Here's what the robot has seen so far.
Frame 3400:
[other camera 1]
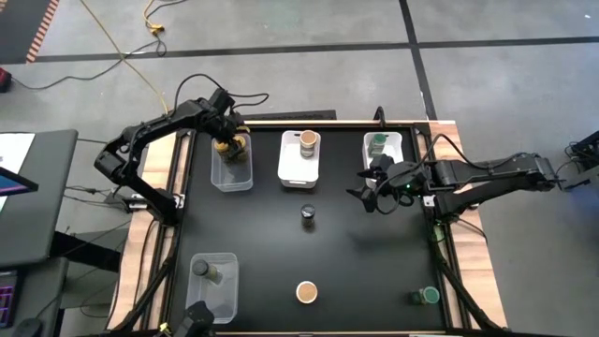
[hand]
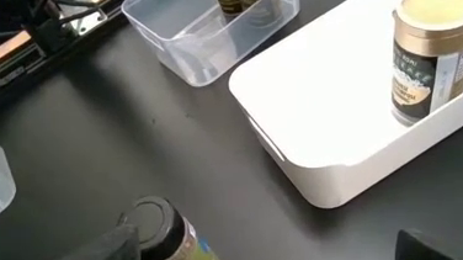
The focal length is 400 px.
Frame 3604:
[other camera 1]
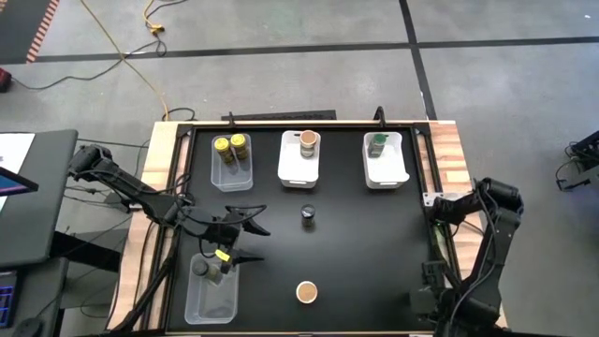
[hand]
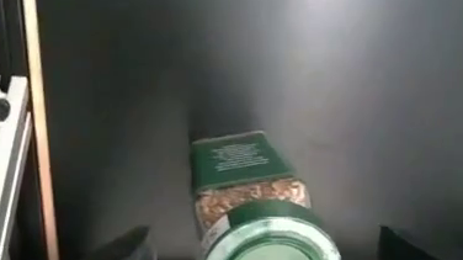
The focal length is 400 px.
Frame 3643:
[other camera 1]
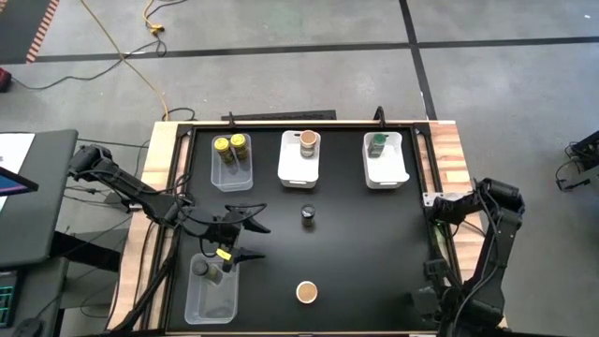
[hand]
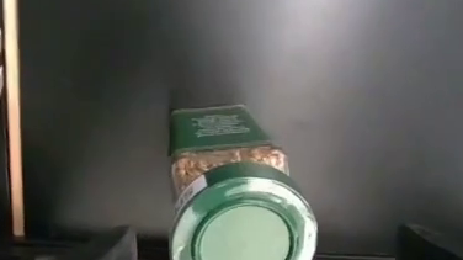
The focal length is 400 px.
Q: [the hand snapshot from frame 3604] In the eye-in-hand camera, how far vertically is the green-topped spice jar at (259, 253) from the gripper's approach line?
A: Go 7 millimeters down.
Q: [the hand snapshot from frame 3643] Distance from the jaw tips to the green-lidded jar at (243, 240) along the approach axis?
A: Around 8 millimeters to go.
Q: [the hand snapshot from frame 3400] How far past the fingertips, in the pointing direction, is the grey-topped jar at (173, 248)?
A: Something like 142 millimeters.
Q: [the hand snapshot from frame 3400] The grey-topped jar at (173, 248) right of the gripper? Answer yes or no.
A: no
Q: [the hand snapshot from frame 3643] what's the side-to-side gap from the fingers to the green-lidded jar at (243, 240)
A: Looks like 8 millimeters to the left.
